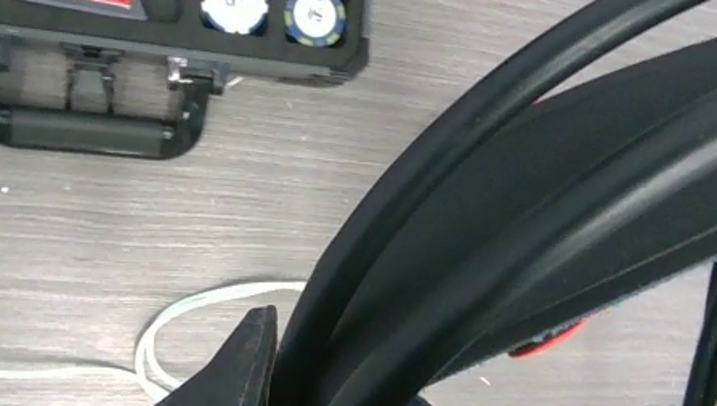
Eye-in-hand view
At what distance from the camera does the point at (x=560, y=66) appear? A rough figure will do.
about 92 millimetres

Of the point at (x=95, y=196) and the point at (x=380, y=294), which has the smaller depth?
the point at (x=380, y=294)

Does the camera see the point at (x=129, y=66) at a greater distance than the point at (x=570, y=156)?
yep

So how far away from us is the point at (x=462, y=400) in this picture? A rough figure will do.
about 539 millimetres

Guess how far the point at (x=122, y=55) is from the lens. A rough figure will do.
about 397 millimetres

Distance between the point at (x=380, y=294) and the point at (x=462, y=400) please
A rough figure will do.
about 473 millimetres

need distance the point at (x=122, y=55) to the point at (x=570, y=156)
A rough figure will do.
about 356 millimetres

